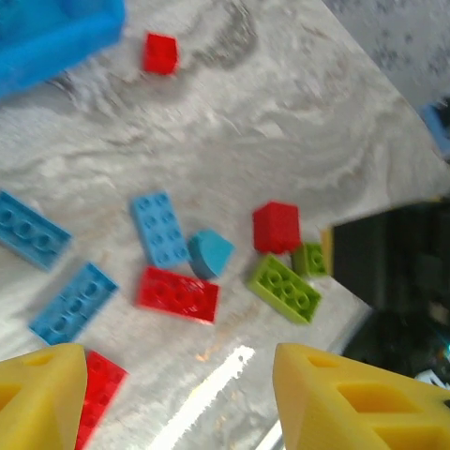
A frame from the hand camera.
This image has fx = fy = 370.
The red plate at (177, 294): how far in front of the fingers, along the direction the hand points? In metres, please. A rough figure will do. 0.17 m
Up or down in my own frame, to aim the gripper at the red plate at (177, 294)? Down
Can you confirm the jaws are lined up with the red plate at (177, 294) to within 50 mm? No
